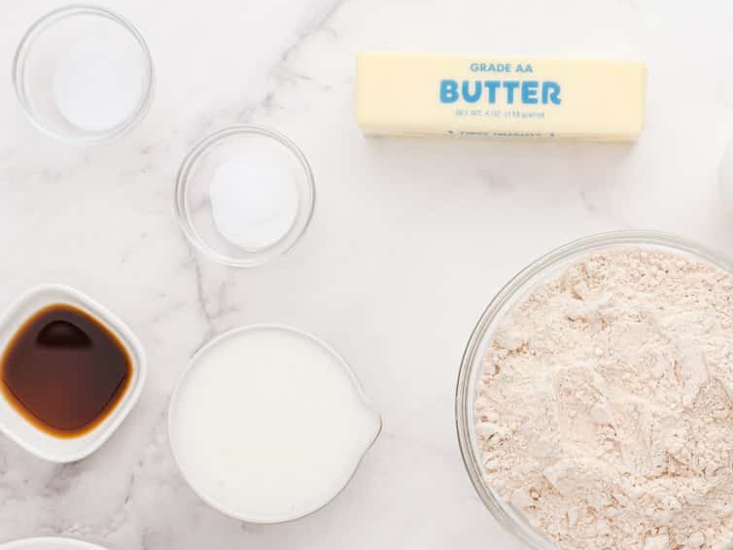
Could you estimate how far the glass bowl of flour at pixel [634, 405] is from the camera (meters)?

Roughly 0.451 m from the viewpoint.

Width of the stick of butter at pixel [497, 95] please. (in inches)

About 1.3 in.

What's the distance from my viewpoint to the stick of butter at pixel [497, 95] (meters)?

It's roughly 0.500 m from the lens.

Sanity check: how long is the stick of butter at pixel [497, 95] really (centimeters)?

12.4 cm, roughly.

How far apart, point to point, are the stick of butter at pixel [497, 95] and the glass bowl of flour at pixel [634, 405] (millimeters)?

Just about 153 mm.

